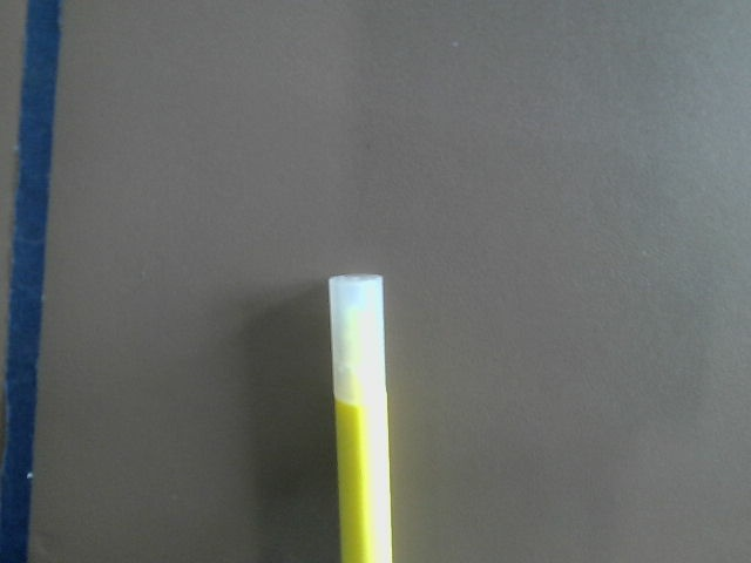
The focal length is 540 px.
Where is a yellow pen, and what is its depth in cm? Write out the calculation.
Pixel: (356, 296)
Edge pixels: (335, 420), (387, 417)
Size in the image = √((387 - 335)² + (420 - 417)²) = 52 px
True size ≈ 1.5 cm
Depth = focal length · true size / size in the image = 540 · 1.5 / 52 = 15.6 cm
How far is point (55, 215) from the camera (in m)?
0.160
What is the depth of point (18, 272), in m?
0.162
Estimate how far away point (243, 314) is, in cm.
16.5
